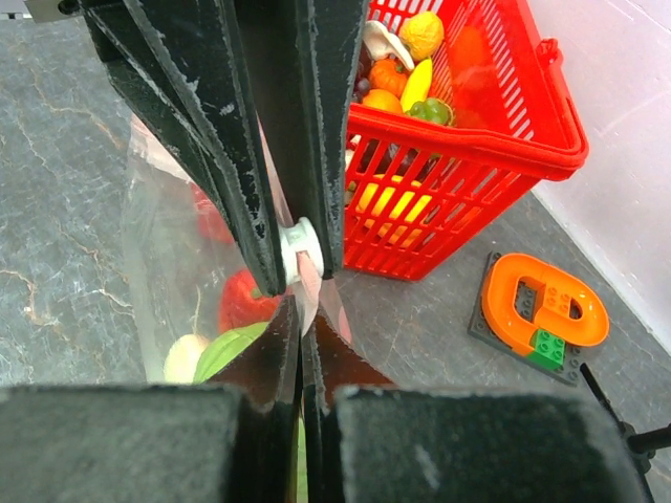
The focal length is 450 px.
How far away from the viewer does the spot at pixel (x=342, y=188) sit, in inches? Somewhere near 4.2 in.
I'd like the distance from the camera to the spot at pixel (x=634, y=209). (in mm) Looks like 599 mm.
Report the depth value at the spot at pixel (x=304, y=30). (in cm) About 8.3 cm from the camera.
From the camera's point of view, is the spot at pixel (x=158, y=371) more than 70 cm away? nope
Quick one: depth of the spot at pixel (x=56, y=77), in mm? Close to 577 mm.
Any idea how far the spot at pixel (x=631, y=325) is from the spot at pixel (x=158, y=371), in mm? About 560 mm apart.
